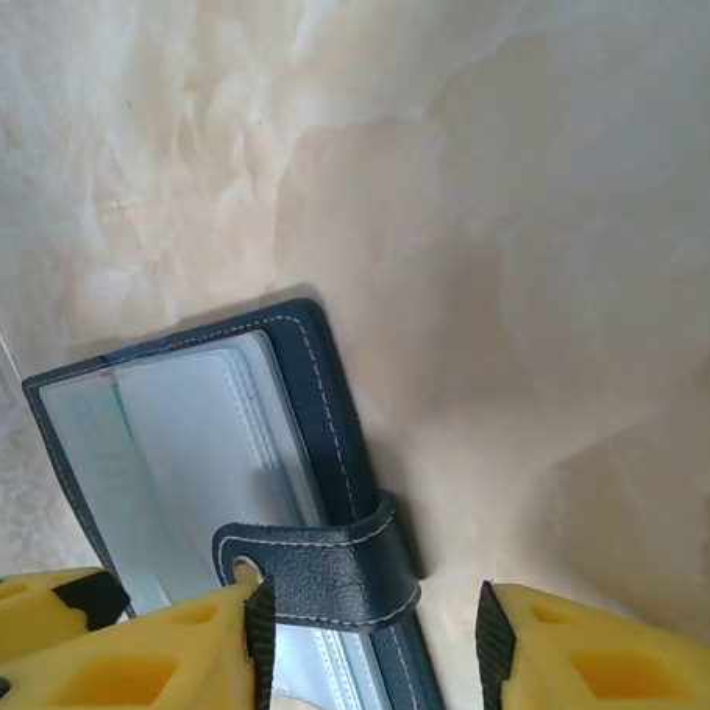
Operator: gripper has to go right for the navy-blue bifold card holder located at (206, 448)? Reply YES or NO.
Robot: NO
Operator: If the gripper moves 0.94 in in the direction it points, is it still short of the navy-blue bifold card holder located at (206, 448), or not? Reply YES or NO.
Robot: YES
